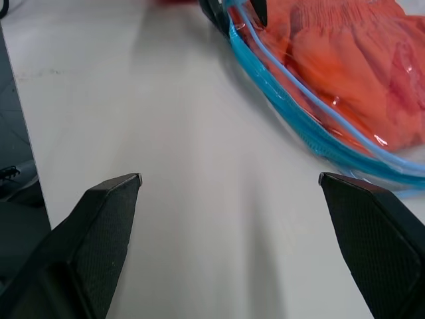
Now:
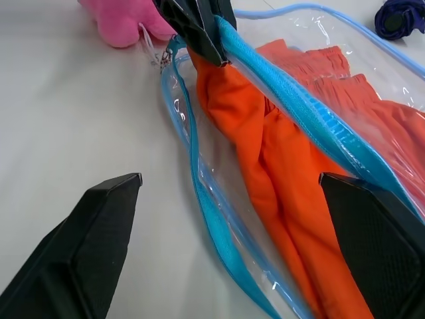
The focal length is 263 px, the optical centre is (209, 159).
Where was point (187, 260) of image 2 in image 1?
[265, 142]
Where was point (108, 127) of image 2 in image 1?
[180, 72]
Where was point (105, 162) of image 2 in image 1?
[187, 93]
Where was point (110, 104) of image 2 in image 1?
[175, 56]
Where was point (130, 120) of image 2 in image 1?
[194, 64]
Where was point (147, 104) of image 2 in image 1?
[203, 52]
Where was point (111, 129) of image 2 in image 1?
[183, 73]
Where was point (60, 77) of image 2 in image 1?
[131, 44]
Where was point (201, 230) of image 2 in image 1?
[269, 125]
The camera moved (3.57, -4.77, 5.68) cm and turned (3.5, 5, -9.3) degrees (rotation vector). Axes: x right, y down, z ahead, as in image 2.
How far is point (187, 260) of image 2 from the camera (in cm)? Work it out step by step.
Match in image 1: (265, 142)
Lens distortion: small
Corrected for the turn = (265, 142) rotated by (-3.5, -5, 9.3) degrees = (242, 165)
Shift in y = 165 - 260 = -95 px
Pixels from centre = 165 - 159 = 6 px
Depth = (focal length * move down - pixels from centre * move ahead) / shift = (263 * (-4.77) - 6 * 5.68) / (-95) = (-1254.51 - 34.08) / (-95) = -1288.59 / (-95) = 13.6 cm
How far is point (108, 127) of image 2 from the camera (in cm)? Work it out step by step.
Match in image 1: (180, 72)
Lens distortion: small
Corrected for the turn = (180, 72) rotated by (-3.5, -5, 9.3) degrees = (170, 83)
Shift in x = 170 - 108 = 62 px
Pixels from centre = 170 - 209 = -39 px
Depth = (focal length * move right - pixels from centre * move ahead) / shift = (263 * 3.57 - (-39) * 5.68) / 62 = (938.91 - (-221.52)) / 62 = 1160.43 / 62 = 18.7 cm
